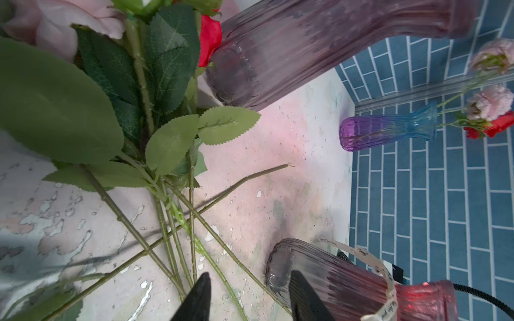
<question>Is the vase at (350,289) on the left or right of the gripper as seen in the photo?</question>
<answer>right</answer>
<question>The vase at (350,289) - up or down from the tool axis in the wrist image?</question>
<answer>down</answer>
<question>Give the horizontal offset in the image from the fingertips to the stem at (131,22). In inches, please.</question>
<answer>3.0 inches left</answer>
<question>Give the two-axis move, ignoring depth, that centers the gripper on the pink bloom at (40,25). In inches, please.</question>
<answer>4.3 inches left and 4.4 inches up</answer>
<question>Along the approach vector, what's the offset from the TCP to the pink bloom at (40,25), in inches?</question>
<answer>around 2.4 inches</answer>
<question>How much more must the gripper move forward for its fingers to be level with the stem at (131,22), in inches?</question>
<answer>around 3.5 inches</answer>
